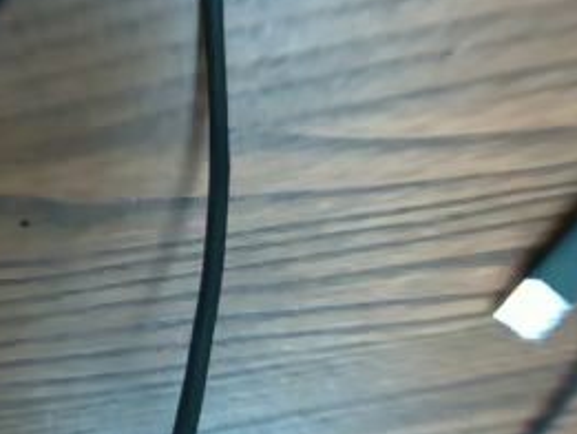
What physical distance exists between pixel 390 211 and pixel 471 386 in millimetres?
56

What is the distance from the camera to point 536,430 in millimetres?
204

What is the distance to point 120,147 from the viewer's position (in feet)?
0.53

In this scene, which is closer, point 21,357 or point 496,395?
point 21,357

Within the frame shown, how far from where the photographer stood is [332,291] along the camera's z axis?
18.0 cm

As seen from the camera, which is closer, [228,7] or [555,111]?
[228,7]

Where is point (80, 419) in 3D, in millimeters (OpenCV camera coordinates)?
(-52, 50, 173)

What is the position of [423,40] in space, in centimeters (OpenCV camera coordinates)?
(3.1, -4.0, 17.0)

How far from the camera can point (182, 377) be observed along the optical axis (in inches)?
6.95

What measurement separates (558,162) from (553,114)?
12mm

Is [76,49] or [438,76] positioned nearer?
[76,49]

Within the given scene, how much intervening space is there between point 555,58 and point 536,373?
83 millimetres

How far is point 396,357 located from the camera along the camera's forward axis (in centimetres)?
18.9

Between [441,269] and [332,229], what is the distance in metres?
0.03

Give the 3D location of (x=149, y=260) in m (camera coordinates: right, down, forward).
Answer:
(-0.033, 0.010, 0.168)

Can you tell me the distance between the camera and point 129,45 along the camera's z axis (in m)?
0.15

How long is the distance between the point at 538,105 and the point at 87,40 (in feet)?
0.35

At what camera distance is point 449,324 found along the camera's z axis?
190mm

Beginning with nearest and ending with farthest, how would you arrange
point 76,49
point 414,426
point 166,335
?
point 76,49, point 166,335, point 414,426

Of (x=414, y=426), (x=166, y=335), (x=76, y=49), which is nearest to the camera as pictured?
(x=76, y=49)

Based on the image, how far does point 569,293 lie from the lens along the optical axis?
0.19 m

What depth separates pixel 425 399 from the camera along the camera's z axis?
194 mm
